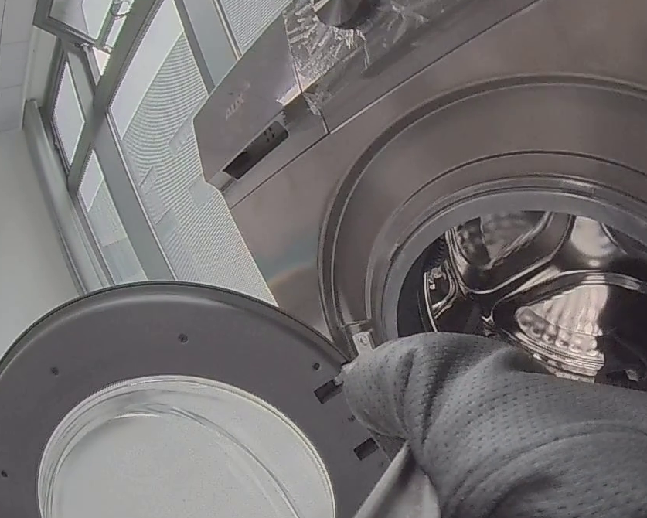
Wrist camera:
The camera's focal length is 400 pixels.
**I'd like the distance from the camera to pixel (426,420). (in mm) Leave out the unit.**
79

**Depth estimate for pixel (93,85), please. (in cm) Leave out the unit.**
260.1

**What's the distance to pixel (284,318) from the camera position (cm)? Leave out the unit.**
40.6

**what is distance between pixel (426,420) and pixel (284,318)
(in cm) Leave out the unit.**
33.3

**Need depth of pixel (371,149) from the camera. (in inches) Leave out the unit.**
12.0

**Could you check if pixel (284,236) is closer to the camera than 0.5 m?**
Yes.

